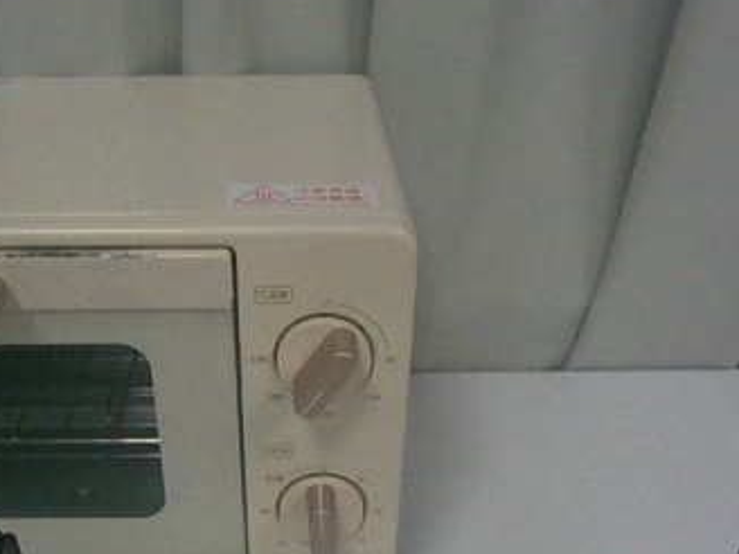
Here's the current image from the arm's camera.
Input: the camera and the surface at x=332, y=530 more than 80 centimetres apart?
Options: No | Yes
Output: No
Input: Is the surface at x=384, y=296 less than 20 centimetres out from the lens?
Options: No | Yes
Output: No
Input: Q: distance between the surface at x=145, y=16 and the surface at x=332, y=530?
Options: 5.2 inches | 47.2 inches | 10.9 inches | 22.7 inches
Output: 10.9 inches
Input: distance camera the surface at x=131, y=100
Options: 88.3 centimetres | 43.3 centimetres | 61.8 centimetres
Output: 43.3 centimetres
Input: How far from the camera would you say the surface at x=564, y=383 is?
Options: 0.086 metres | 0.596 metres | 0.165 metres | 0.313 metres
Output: 0.596 metres
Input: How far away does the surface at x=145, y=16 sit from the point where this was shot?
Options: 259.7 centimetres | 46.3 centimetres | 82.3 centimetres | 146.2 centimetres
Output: 46.3 centimetres
